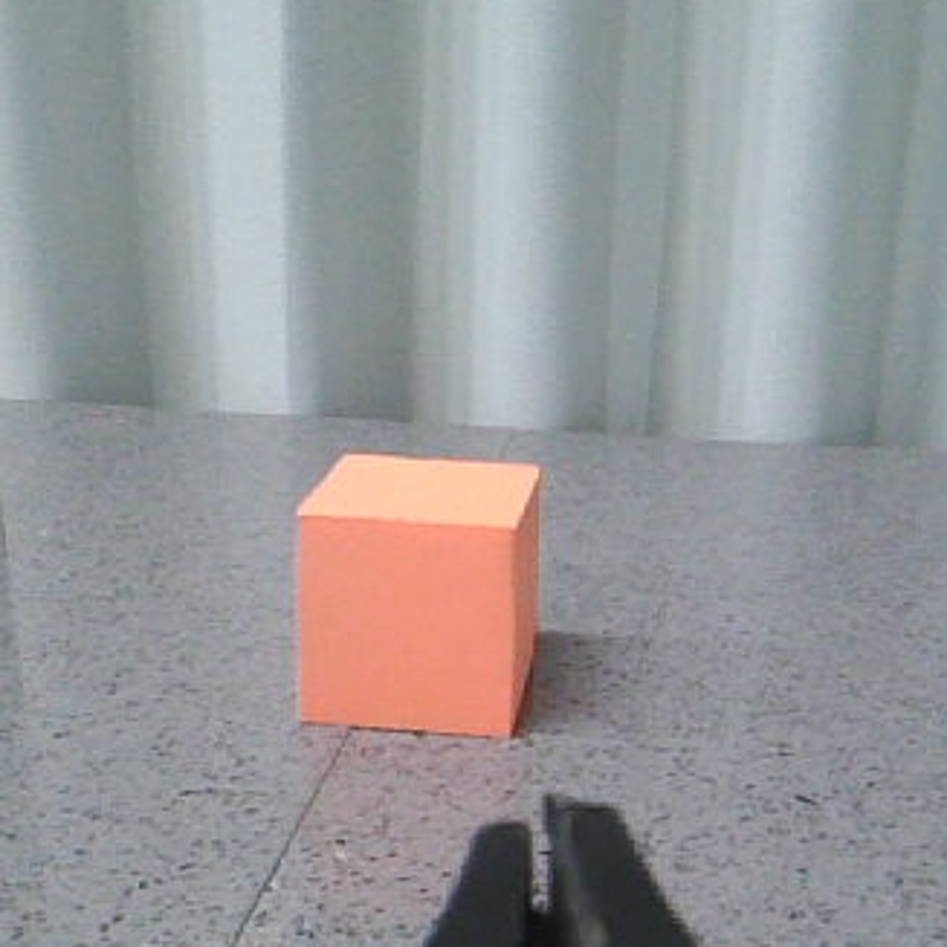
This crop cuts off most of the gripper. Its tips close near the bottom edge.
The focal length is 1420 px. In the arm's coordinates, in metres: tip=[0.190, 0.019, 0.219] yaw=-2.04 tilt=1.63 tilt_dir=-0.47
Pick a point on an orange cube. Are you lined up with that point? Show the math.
Orange cube: at (421, 592)
Where the gripper would land if it went straight down: below the image
Gap right in the image ≈ -0.031 m
Gap up in the image ≈ 0.261 m
Image right, in the arm's axes = (cos(yaw), sin(yaw)) = (cos(-2.04), sin(-2.04)) = (-0.452, -0.892)
Image up, in the arm's axes = (-sin(yaw), cos(yaw)) = (0.892, -0.452)
Move = gap right × image right + gap up × image up = -0.031 × (-0.452, -0.892) + 0.261 × (0.892, -0.452) = (0.247, -0.090) m
New position = tip + move = (0.190, 0.019) + (0.247, -0.090) = (0.437, -0.071) m
Distance to move = √(0.247² + (-0.090)²) = 0.263 m
Lined up (within 0.02 m)? 0.263 ≥ 0.02, so no
